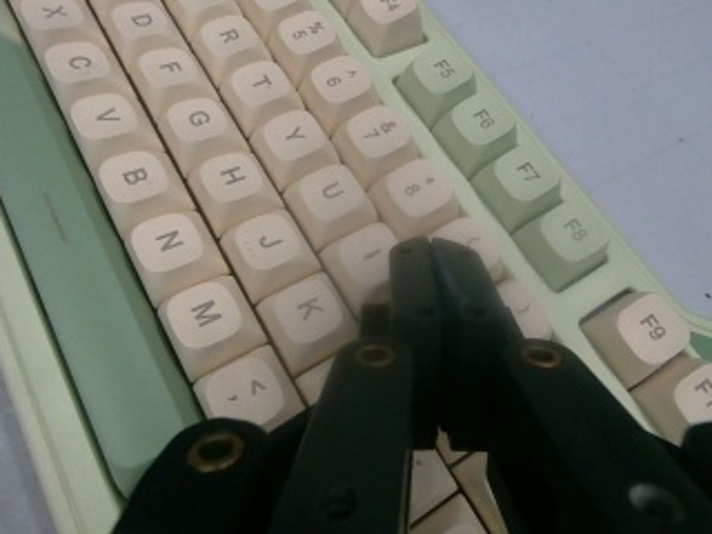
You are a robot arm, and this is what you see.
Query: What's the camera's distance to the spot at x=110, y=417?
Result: Around 9.3 centimeters.
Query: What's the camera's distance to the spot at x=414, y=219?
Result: Around 11.4 centimeters.
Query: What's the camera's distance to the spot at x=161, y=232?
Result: Around 10.8 centimeters.
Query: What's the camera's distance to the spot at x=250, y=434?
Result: Around 6.3 centimeters.
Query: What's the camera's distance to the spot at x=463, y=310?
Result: Around 7.7 centimeters.
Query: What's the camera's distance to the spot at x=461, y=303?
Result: Around 7.8 centimeters.
